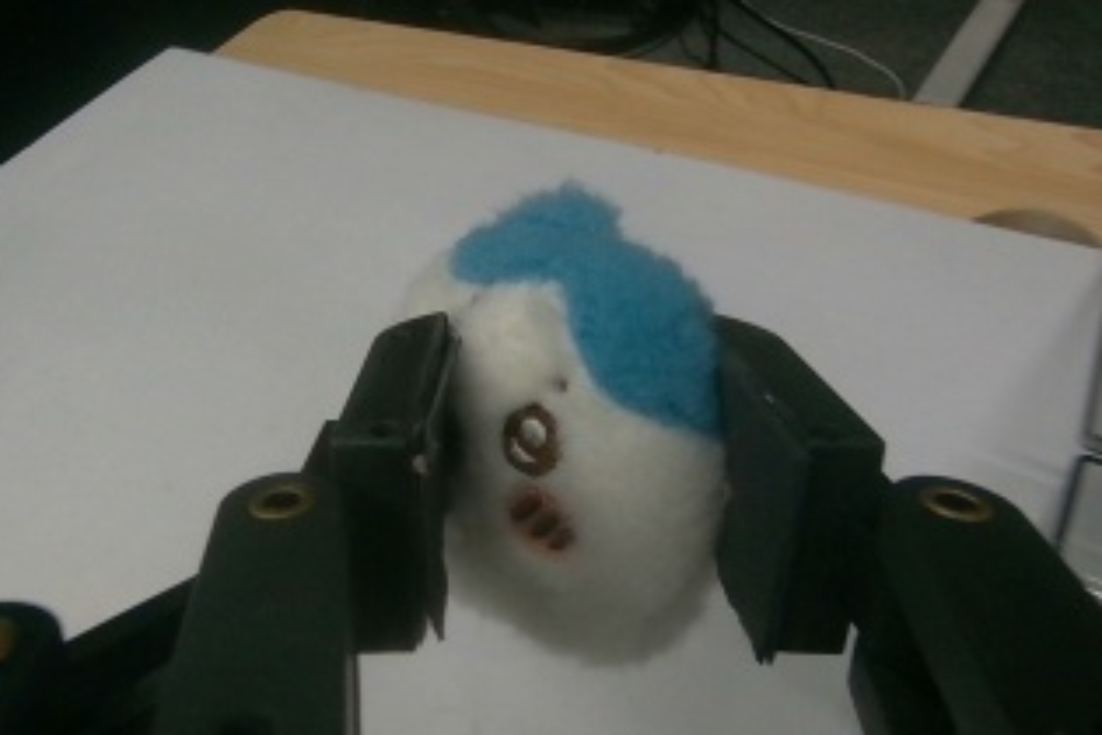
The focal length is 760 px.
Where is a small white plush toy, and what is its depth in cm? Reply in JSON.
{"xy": [585, 484], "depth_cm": 9.1}
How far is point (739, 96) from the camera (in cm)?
40.3
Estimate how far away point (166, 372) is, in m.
0.330
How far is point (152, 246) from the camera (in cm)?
39.5
